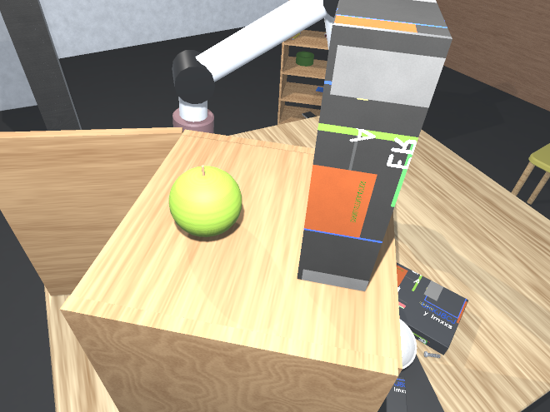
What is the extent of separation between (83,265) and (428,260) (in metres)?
0.662

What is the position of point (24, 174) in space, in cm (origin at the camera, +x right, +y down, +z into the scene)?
(-33.6, -4.3, 52.5)

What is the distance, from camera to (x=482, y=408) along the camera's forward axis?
0.593m

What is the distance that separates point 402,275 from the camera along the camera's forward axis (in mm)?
743

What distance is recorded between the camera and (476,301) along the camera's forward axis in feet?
2.418

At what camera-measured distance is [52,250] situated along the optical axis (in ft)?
2.058

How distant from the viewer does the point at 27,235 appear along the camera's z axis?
599 millimetres

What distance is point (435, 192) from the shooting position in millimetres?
976

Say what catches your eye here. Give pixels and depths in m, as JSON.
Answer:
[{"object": "box", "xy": [369, 117], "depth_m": 0.230}]

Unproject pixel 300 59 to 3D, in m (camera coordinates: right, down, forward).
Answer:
(0.150, -0.852, 2.241)

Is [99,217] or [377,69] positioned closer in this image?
[377,69]

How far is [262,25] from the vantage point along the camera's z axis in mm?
599

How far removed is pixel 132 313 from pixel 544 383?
2.186 feet

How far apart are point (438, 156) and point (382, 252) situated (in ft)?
2.722

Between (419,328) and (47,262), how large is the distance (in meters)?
0.632

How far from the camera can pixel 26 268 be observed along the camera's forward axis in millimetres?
1723
